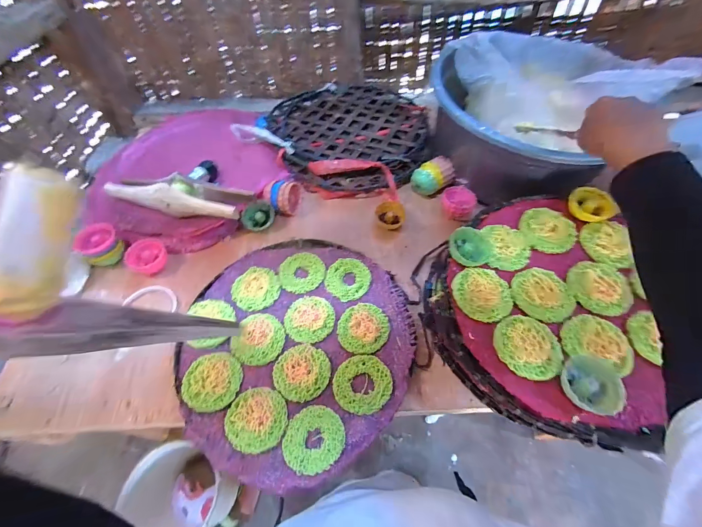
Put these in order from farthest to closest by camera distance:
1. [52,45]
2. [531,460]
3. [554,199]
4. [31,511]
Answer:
[531,460]
[52,45]
[554,199]
[31,511]

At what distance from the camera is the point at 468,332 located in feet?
1.300

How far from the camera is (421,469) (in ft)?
3.863

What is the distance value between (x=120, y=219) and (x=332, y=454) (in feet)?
1.927

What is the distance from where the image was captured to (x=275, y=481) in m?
0.379

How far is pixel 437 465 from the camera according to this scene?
1.182 metres

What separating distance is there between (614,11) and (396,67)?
0.566 metres

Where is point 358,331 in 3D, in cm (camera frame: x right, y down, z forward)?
(1.2, 10.6, 48.6)

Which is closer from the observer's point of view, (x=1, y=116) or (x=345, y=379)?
(x=345, y=379)

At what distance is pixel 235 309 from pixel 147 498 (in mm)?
683

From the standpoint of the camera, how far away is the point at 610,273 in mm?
436

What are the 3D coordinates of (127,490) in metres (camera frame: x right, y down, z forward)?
(-0.538, 0.545, 0.752)

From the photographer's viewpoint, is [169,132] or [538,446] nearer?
[169,132]

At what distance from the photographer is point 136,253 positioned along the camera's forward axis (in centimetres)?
55.0

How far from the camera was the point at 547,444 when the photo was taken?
1.135 meters

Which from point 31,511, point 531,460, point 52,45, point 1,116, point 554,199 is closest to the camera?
point 31,511

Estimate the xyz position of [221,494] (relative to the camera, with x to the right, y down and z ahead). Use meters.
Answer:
(-0.375, 0.668, 0.902)

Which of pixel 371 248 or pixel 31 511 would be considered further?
pixel 371 248

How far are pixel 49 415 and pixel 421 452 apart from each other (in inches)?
45.38

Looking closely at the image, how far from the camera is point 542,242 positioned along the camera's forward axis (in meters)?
0.480

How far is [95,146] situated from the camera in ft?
2.919

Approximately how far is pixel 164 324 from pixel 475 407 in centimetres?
41.0

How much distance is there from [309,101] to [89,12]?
1.900ft
